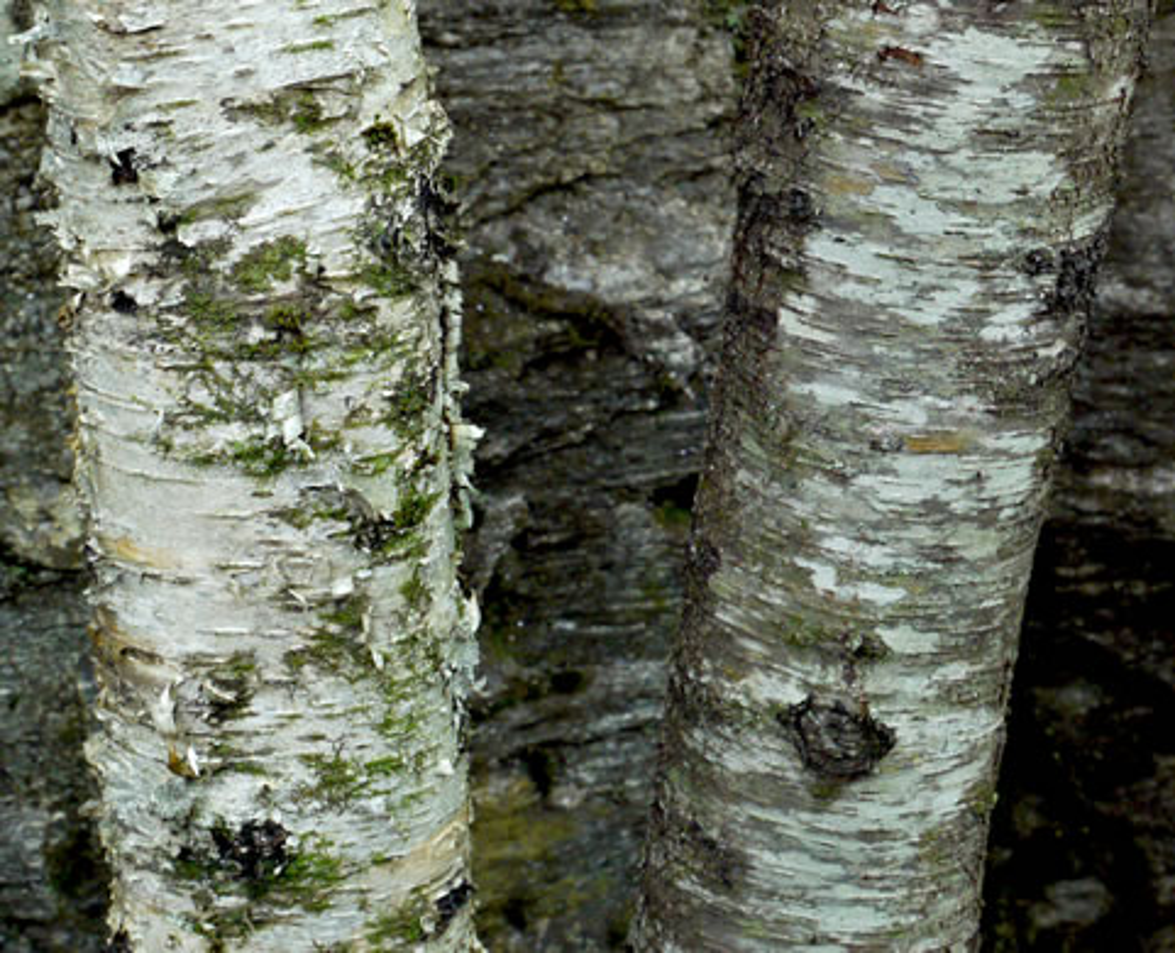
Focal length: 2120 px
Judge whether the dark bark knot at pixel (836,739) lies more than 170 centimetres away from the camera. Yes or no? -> no
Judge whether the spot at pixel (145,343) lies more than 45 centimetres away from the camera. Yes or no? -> yes
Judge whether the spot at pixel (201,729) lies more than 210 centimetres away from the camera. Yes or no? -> no
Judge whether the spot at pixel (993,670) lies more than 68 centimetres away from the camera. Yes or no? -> yes
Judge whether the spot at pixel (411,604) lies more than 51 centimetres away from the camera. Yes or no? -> yes
